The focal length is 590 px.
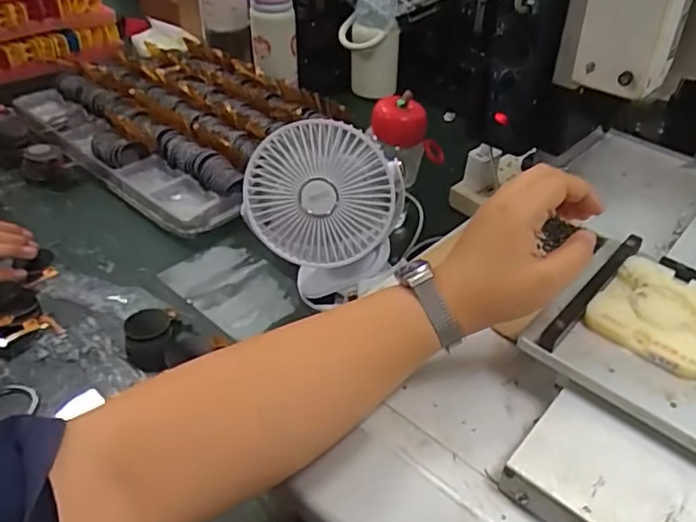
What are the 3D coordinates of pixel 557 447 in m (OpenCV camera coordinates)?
(0.121, 0.107, 0.330)

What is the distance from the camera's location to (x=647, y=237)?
0.522m

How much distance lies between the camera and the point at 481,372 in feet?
1.332

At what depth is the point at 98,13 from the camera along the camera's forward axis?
41.37 inches

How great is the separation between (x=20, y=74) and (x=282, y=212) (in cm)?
65.3

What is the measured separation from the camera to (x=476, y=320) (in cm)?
36.2

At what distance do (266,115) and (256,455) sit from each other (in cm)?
66.1

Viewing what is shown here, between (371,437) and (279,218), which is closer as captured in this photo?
(371,437)

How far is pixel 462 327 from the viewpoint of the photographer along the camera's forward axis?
36.5cm

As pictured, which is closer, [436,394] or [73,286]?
[436,394]

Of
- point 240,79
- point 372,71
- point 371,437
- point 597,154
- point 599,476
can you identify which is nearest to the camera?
point 599,476

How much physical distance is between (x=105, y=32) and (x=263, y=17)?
295 millimetres

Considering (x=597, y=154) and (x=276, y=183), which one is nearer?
(x=276, y=183)

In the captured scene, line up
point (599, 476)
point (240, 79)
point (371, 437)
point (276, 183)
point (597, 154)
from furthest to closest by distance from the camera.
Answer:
point (240, 79), point (597, 154), point (276, 183), point (371, 437), point (599, 476)

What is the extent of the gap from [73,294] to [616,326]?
21.88 inches

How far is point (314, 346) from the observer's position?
35.2 cm

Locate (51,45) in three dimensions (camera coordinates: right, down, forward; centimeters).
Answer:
(-49.3, -36.7, 106.3)

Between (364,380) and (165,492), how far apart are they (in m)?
0.115

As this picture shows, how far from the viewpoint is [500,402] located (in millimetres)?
382

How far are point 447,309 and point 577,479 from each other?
12.0cm

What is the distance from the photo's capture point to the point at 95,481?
0.305m

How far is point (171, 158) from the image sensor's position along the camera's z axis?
0.810 m

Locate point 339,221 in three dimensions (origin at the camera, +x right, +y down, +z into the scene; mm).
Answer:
(-6, -42, 635)
